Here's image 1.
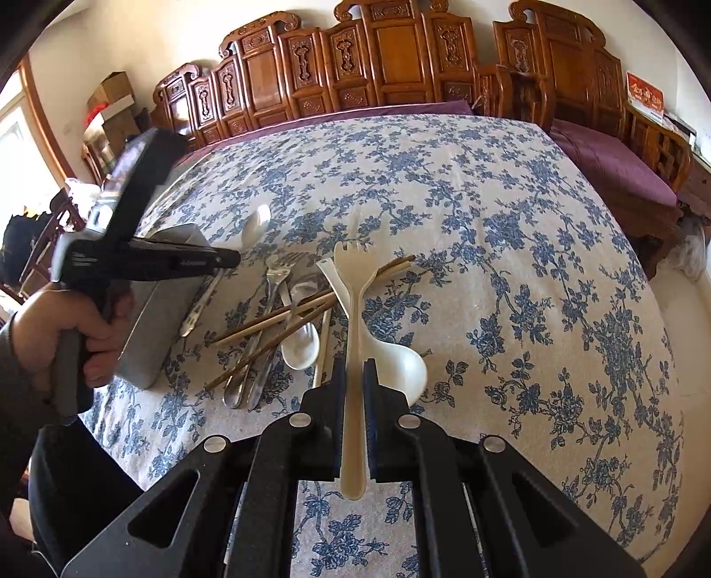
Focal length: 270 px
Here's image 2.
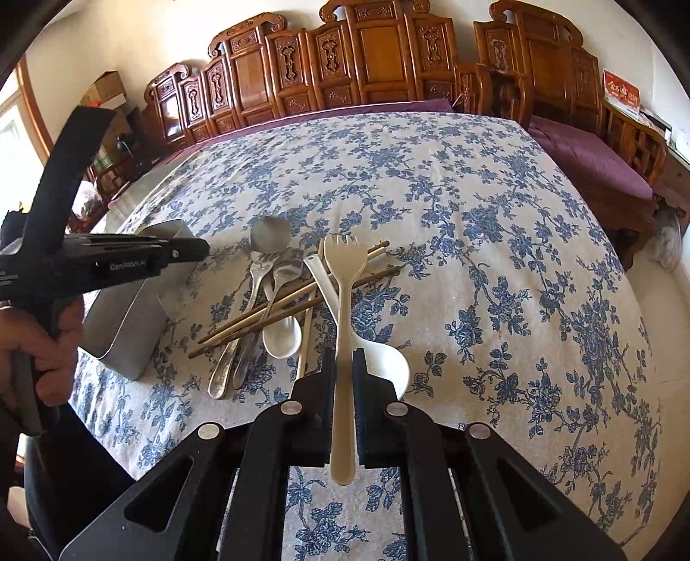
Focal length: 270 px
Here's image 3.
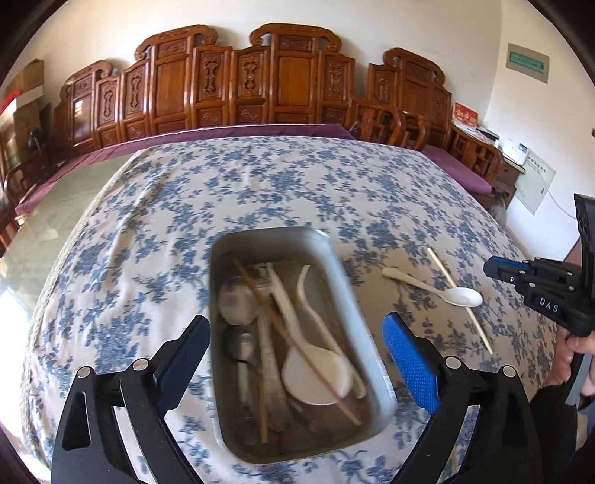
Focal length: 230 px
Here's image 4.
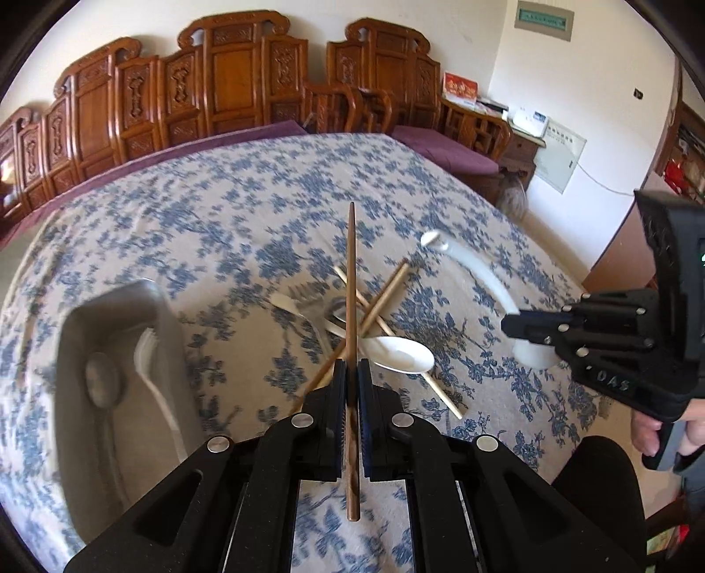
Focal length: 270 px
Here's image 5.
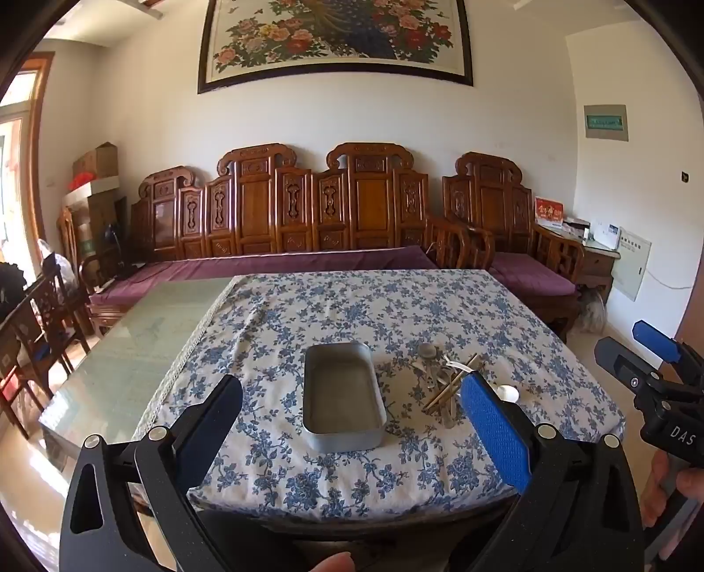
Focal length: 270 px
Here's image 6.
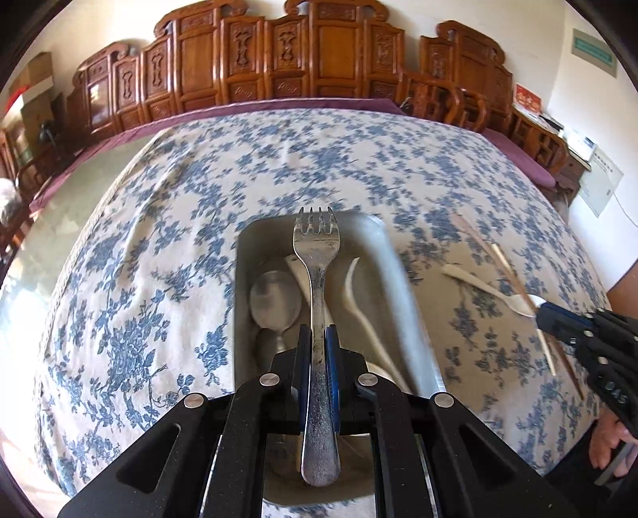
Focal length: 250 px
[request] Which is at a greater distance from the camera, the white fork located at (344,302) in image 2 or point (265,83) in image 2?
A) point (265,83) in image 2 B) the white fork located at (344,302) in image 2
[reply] A
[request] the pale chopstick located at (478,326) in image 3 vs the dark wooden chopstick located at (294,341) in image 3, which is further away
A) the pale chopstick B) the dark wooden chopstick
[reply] A
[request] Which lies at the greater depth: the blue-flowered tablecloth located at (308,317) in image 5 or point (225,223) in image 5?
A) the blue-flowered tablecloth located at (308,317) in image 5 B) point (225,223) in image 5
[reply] B
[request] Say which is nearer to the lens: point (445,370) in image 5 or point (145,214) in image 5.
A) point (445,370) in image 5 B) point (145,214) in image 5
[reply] A
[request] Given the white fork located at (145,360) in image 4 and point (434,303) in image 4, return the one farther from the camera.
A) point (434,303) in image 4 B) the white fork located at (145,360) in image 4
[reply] A
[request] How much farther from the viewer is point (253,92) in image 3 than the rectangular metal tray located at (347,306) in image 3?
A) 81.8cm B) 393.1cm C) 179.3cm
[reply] A
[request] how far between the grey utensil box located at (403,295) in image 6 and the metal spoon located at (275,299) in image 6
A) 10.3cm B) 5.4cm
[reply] A
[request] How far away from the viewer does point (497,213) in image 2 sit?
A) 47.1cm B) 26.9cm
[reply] B
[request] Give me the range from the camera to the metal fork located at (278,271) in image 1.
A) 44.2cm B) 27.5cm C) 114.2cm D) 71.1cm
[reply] B
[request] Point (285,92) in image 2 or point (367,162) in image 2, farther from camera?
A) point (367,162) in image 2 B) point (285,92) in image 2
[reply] B
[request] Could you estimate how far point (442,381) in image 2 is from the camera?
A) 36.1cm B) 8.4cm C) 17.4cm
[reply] C
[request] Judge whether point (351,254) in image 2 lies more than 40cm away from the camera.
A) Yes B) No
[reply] B
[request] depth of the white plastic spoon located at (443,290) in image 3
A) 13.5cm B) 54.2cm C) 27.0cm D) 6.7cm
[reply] C
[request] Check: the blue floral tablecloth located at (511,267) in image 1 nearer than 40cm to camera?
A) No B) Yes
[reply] B
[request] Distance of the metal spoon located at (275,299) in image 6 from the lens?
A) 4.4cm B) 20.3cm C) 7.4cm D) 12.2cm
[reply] B
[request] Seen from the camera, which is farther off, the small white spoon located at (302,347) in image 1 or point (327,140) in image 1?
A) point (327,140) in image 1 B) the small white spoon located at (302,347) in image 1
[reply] A
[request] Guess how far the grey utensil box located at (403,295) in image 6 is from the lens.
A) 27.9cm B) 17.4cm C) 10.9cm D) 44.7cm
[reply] B
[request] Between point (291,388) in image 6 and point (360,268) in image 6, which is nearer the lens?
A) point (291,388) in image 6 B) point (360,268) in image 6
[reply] A
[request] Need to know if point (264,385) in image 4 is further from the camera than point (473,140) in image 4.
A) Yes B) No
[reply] B
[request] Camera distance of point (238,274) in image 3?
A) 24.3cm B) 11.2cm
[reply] A
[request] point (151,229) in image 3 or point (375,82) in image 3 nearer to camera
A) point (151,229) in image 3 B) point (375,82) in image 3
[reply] A
